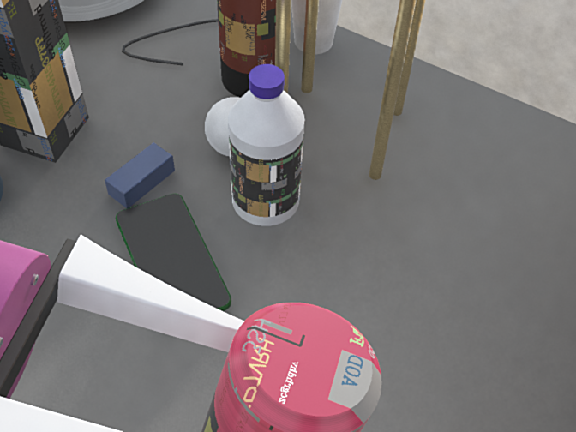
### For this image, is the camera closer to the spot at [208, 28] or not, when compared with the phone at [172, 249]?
No.

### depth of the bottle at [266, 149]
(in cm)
67

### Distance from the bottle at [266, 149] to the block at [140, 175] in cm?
16

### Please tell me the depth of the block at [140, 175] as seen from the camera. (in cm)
76

